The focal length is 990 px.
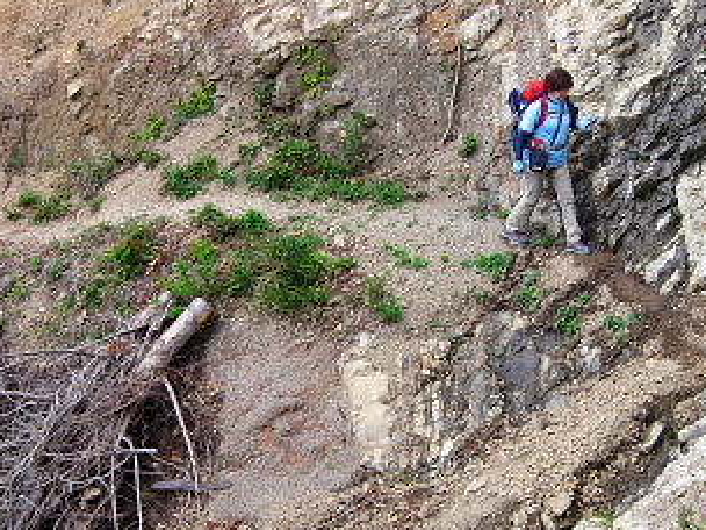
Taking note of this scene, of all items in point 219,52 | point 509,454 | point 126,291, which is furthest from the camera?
point 219,52

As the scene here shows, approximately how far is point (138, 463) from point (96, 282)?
1.82 m

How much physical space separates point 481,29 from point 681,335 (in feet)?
11.9

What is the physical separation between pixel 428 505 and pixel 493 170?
11.2 ft

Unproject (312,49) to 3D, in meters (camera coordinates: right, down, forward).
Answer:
(-0.38, -2.06, 9.62)

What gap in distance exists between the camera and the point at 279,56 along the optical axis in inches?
382

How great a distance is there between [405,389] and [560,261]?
1.76 metres

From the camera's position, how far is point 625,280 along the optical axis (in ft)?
25.5

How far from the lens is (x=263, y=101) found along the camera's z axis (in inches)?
382

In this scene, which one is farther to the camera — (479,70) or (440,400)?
(479,70)

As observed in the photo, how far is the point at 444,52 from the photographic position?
30.6 feet

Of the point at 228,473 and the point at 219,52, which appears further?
the point at 219,52

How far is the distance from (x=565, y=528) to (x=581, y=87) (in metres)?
4.06

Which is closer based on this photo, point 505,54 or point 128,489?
point 128,489

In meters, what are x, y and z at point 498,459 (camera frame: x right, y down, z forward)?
(1.01, 1.34, 6.79)

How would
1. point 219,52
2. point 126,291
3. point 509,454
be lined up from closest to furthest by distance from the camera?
point 509,454 → point 126,291 → point 219,52

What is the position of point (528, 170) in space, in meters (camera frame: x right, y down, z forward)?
(1.43, -0.76, 7.96)

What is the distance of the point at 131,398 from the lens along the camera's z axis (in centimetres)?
741

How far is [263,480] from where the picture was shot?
279 inches

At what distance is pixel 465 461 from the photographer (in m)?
6.89

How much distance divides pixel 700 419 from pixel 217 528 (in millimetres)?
3367

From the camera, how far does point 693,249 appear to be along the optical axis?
7.68 m

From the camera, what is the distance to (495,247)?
8.18 m
